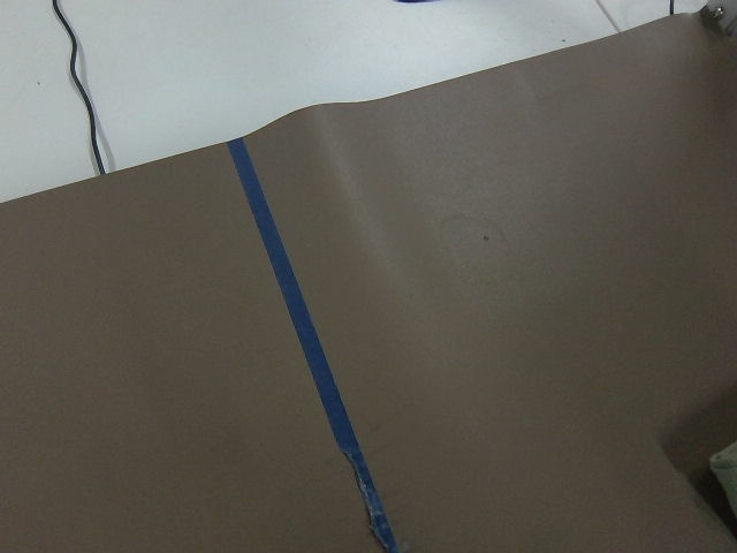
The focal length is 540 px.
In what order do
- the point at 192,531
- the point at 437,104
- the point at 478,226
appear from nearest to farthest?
1. the point at 192,531
2. the point at 478,226
3. the point at 437,104

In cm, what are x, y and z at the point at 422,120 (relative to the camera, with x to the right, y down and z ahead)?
(3.5, -10.5, 35.2)

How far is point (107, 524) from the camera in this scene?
25.3 cm

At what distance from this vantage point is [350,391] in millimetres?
284

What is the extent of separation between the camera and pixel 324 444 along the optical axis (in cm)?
27.3

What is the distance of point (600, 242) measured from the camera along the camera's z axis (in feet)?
1.08

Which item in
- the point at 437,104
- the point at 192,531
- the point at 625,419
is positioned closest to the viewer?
the point at 192,531

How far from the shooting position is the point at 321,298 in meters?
0.30

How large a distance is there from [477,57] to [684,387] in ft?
1.16

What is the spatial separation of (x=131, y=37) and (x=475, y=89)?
326 mm

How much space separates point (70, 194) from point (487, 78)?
27.6 cm

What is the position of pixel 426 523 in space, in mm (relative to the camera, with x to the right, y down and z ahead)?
(28, 120, 263)

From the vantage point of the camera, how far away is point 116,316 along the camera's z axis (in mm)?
289

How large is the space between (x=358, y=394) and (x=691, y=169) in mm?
266

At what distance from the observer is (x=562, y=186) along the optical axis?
34.2 cm

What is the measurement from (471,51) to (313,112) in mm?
245

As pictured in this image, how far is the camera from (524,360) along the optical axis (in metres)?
0.30

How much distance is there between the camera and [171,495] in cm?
26.0

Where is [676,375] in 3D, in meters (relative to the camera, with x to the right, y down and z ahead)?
(0.173, 0.054, 0.301)

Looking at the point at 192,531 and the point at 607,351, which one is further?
the point at 607,351

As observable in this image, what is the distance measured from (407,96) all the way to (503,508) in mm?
257

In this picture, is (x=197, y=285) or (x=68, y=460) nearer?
(x=68, y=460)
